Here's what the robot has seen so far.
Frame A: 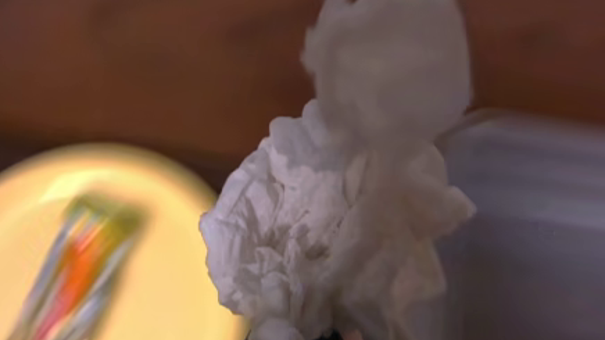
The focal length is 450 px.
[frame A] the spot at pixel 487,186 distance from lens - 302 mm
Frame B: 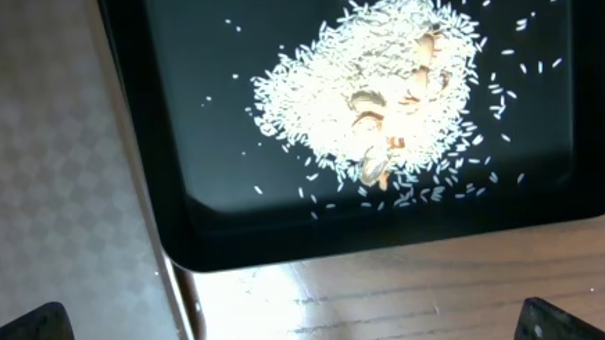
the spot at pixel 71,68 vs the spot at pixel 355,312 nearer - the spot at pixel 71,68
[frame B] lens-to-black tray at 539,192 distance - 298 mm
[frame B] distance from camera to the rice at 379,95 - 274 mm
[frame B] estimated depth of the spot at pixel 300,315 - 318 mm
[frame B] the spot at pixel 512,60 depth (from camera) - 280 mm
